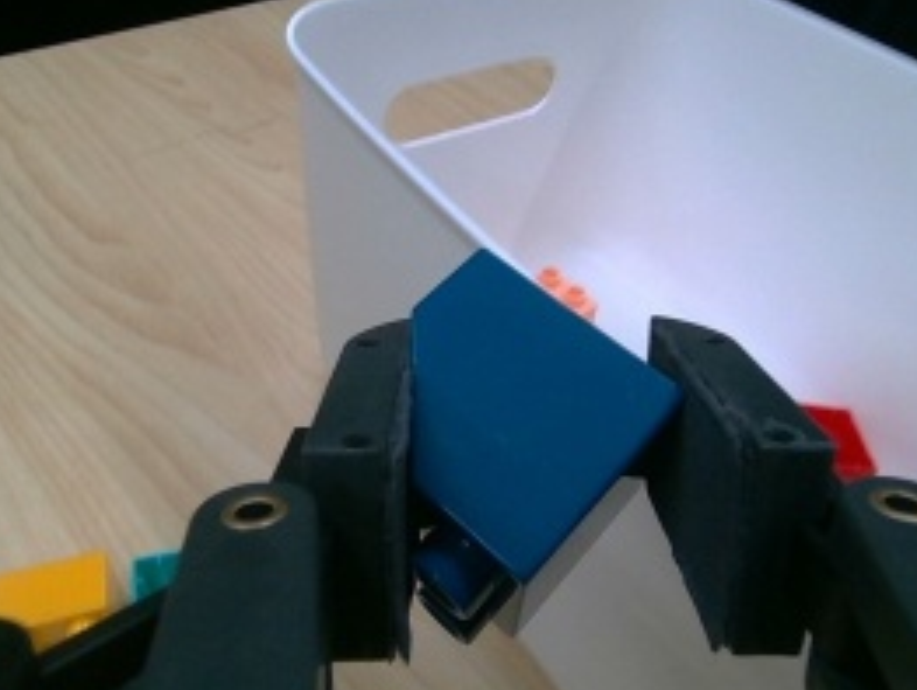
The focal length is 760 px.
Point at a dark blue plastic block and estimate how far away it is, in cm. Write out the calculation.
Position in the image: (540, 411)
Endpoints: (414, 326), (605, 491)
Apparent span = sqrt((605 - 414)^2 + (491 - 326)^2) = 252 px
Actual span ≈ 3.1 cm
Depth = focal length * actual span / apparent span = 760 * 3.1 / 252 = 9.3 cm
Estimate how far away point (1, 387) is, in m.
0.302
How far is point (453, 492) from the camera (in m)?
0.084
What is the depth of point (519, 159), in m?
0.335
